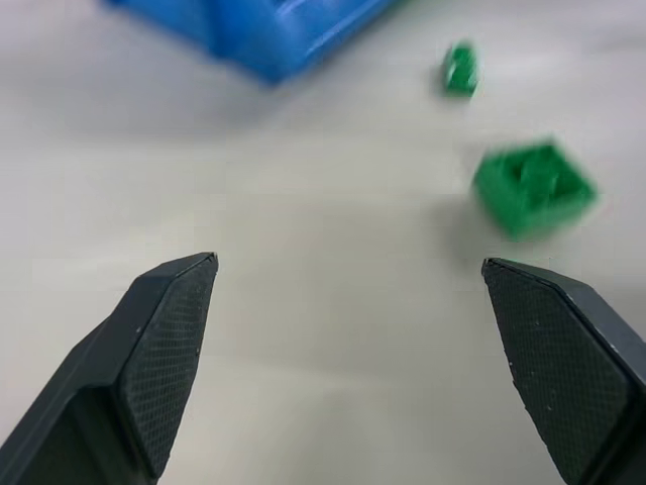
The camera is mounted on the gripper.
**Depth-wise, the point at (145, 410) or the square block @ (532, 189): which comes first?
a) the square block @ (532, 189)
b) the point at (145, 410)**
b

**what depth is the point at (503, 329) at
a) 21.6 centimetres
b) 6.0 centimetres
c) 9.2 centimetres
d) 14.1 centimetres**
c

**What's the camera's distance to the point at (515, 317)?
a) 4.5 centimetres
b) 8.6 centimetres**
b

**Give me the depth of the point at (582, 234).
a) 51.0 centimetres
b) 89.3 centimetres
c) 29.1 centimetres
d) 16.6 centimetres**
d

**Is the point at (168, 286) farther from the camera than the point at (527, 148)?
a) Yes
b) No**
b

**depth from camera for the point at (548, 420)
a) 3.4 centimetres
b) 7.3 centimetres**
b

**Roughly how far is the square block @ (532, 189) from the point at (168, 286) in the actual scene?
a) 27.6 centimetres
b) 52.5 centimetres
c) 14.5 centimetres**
c

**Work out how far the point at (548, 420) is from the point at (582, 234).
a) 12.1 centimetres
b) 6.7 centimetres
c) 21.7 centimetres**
a

